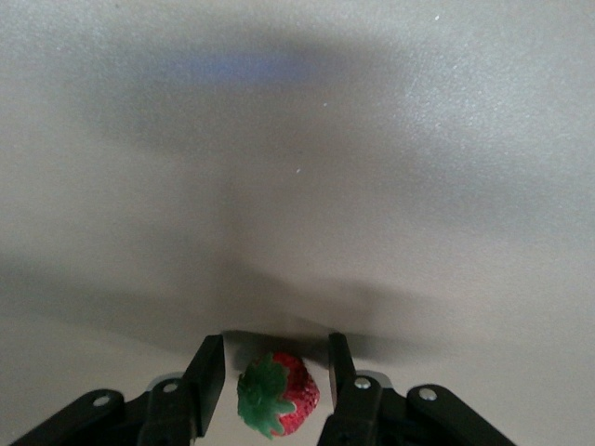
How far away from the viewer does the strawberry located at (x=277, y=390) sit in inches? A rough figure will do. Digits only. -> 5
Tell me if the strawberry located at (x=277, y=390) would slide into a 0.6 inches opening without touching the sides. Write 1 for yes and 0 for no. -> 0
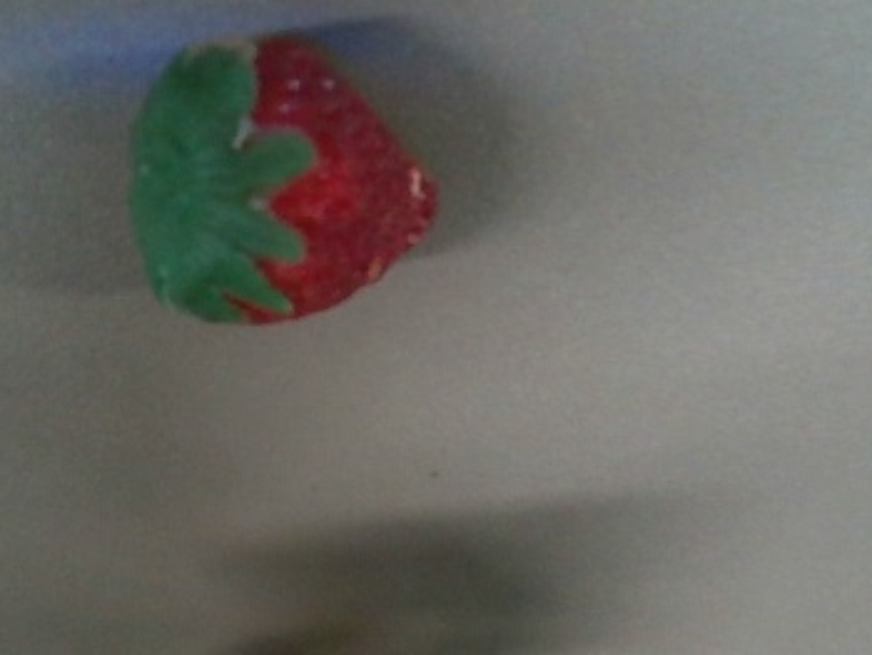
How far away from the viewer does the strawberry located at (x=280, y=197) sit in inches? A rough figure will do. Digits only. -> 4
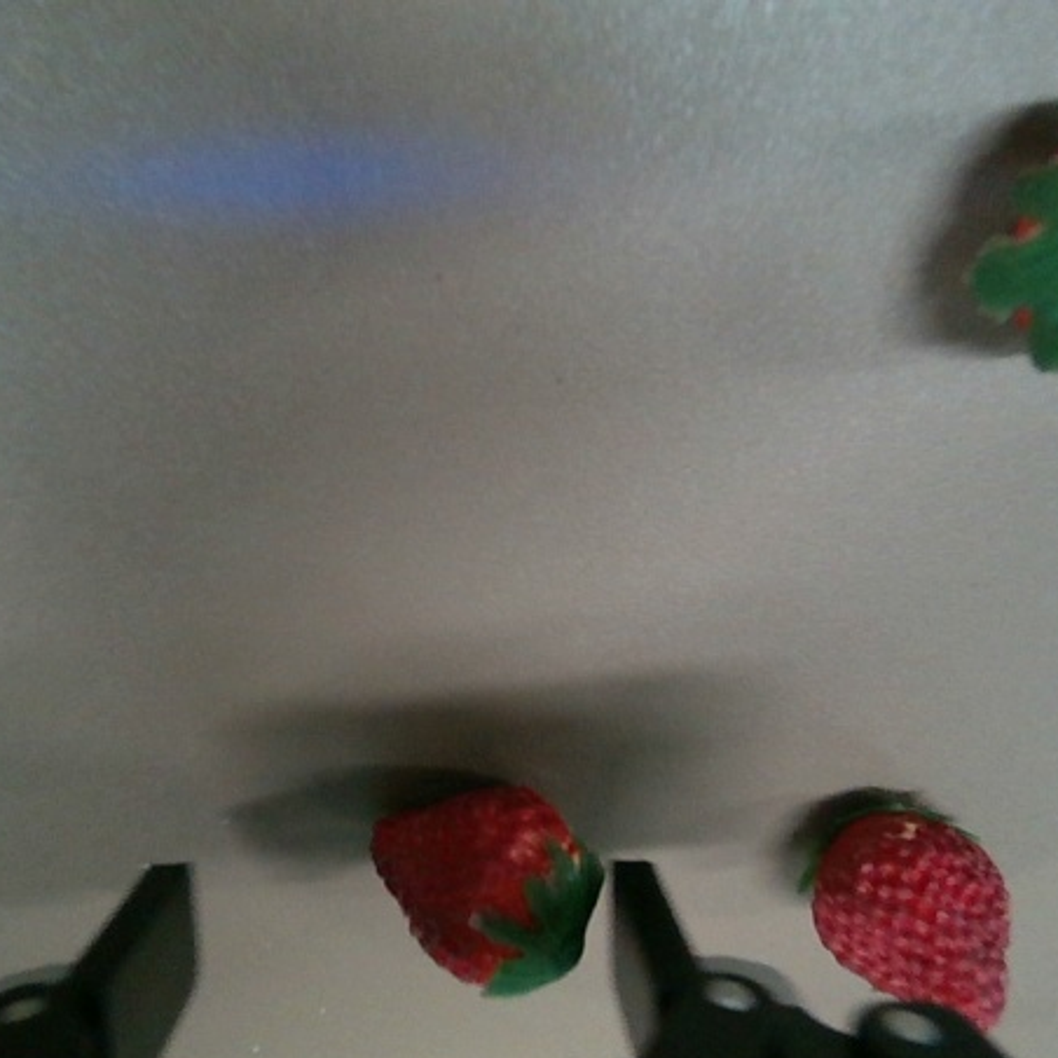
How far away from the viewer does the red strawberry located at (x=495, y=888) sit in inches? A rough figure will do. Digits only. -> 6
